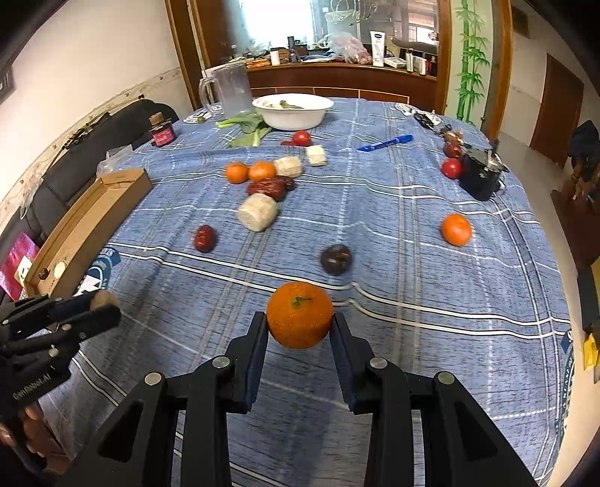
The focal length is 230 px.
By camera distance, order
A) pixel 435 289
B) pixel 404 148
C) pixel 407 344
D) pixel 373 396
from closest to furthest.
pixel 373 396 → pixel 407 344 → pixel 435 289 → pixel 404 148

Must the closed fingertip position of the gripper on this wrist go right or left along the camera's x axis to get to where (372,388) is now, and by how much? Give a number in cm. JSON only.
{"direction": "right", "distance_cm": 2.4}

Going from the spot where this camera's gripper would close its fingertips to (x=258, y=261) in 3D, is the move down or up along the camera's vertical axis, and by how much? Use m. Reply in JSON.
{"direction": "up", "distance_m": 0.033}

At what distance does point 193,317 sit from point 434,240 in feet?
0.786

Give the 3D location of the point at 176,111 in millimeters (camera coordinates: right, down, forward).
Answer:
(-882, -1088, 1273)

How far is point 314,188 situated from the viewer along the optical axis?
270 mm

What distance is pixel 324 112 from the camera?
0.359m

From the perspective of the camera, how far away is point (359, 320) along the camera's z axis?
164mm

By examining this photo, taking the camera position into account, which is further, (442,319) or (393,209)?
(393,209)

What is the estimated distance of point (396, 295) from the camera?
0.174 meters

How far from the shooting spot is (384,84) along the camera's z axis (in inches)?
26.00

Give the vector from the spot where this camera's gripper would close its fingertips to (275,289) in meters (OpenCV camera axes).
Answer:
(-0.018, -0.011, 0.062)

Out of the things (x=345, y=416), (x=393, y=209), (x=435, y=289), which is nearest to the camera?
(x=345, y=416)

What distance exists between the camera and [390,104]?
455mm

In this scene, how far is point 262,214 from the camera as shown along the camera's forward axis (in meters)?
0.218

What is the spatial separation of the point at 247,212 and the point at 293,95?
1.203 feet

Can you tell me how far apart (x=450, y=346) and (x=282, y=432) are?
13.7 cm

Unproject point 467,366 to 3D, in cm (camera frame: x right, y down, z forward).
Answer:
(13.1, 8.3, 12.5)

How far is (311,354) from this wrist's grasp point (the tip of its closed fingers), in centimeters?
4.1

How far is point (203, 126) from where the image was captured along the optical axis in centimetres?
50.1

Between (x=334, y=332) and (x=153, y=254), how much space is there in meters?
0.223

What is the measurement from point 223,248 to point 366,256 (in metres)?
0.139

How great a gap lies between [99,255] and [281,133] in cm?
37.2

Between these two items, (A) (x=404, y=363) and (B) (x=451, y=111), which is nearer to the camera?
(A) (x=404, y=363)

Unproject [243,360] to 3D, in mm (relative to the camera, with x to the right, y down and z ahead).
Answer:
(-19, 37, 76)

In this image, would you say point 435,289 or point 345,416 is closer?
point 345,416

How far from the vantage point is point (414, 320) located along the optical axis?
158 millimetres
